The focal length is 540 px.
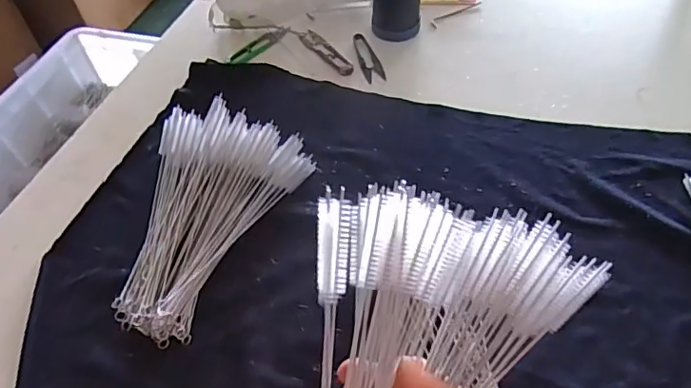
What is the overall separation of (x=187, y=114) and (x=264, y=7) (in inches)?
8.89

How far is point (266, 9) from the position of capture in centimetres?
75.3

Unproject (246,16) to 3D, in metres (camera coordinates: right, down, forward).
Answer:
(-0.142, -0.254, 0.766)

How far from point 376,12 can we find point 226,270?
42.4 cm

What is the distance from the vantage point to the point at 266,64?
2.422 ft

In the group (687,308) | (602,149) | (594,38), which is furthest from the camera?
(594,38)

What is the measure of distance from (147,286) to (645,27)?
730 mm

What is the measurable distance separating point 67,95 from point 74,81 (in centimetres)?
3.6

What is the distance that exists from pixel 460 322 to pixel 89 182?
0.46 metres

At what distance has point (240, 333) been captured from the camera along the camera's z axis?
0.50 metres

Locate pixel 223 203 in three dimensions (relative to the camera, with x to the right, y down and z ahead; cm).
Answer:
(-12.8, 0.9, 56.1)

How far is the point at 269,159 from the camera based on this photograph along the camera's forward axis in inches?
23.21

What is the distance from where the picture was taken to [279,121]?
0.65 m

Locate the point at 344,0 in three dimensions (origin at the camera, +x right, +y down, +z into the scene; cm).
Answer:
(-0.2, -29.2, 80.8)

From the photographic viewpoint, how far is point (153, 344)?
19.20 inches

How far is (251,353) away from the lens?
1.588ft

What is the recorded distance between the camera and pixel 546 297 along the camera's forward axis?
33.8 centimetres

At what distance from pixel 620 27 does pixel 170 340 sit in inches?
27.74

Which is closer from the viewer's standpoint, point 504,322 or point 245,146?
point 504,322

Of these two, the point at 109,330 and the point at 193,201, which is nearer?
the point at 109,330

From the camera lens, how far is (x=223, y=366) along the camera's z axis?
0.48 meters

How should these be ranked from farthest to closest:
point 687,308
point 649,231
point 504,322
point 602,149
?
point 602,149 > point 649,231 > point 687,308 > point 504,322
